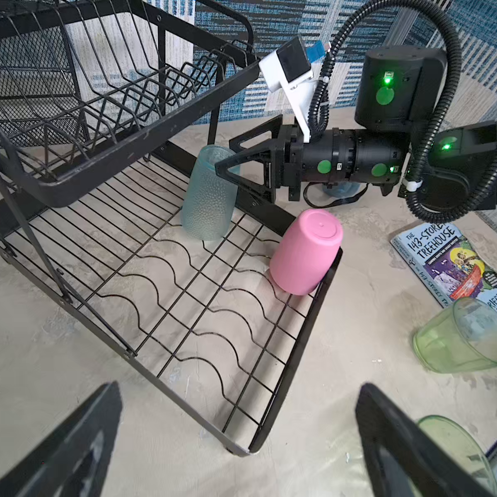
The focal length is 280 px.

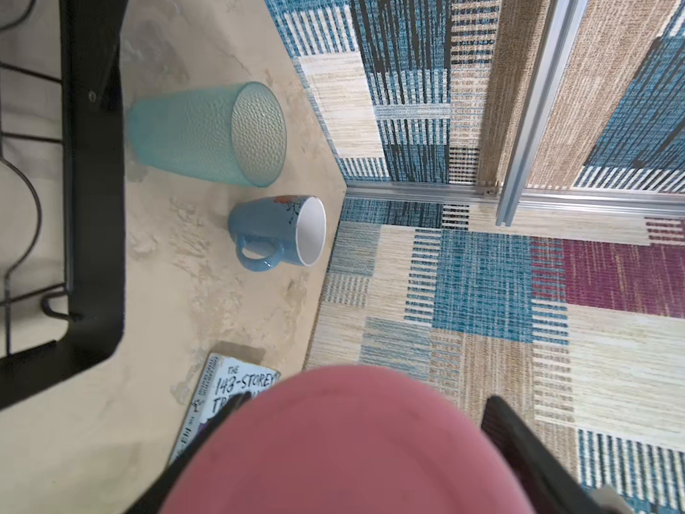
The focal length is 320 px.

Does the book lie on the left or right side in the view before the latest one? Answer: right
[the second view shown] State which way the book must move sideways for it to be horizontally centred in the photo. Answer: right
